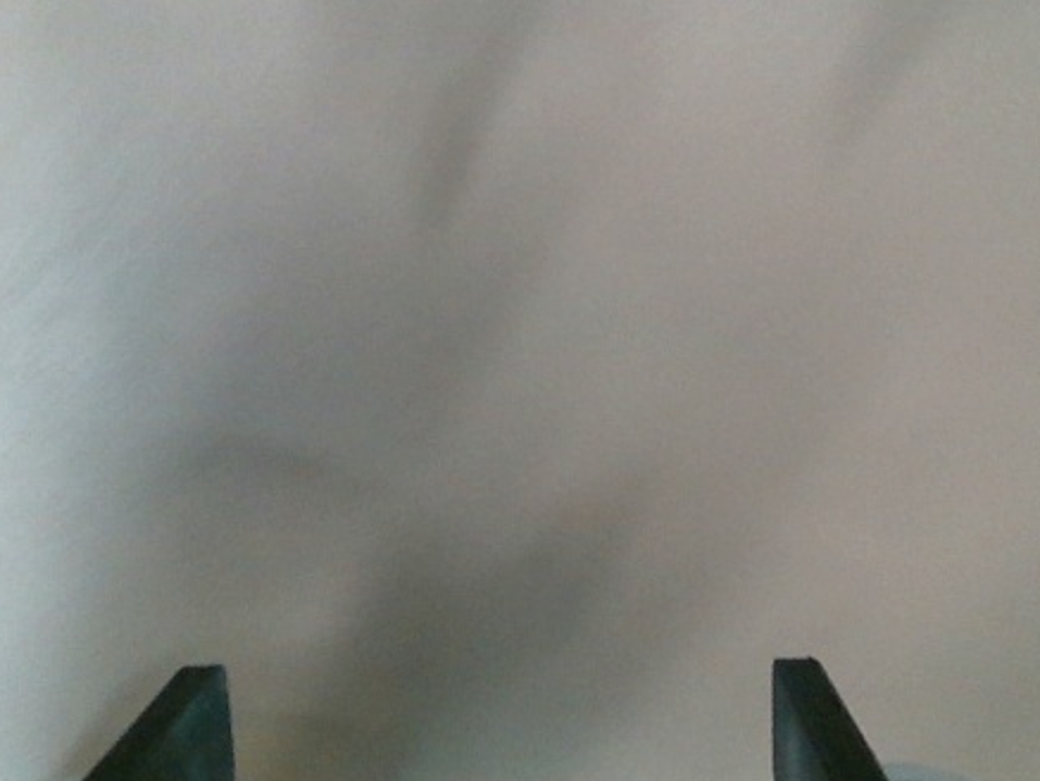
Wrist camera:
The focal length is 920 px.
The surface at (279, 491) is 0 inches above the work surface.
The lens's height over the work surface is 8 inches.
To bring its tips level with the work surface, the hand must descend 4 inches.
